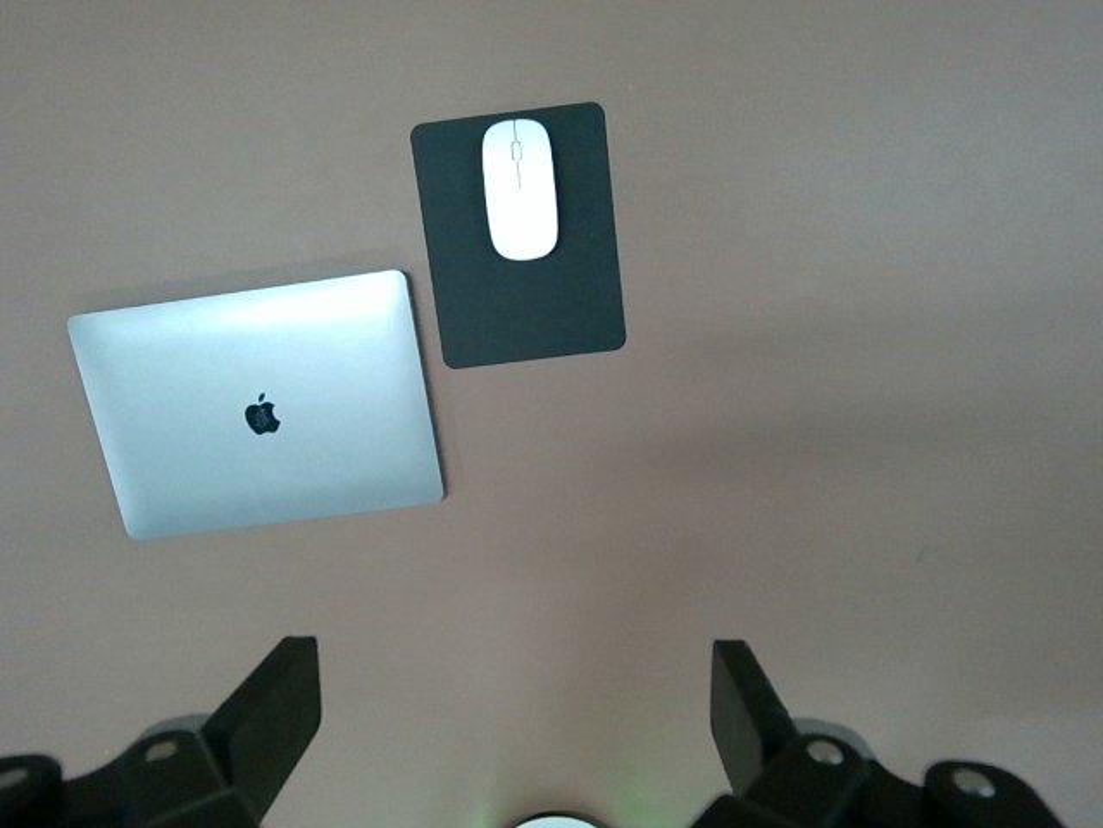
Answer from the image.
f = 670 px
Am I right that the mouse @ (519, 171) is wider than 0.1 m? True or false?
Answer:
false
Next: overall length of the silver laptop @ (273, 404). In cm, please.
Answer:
30 cm
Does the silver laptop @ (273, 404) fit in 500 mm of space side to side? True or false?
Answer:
true
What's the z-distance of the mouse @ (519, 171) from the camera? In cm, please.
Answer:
55 cm
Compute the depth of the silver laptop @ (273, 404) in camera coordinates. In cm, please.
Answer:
60 cm
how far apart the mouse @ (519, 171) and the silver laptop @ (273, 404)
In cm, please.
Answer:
30 cm
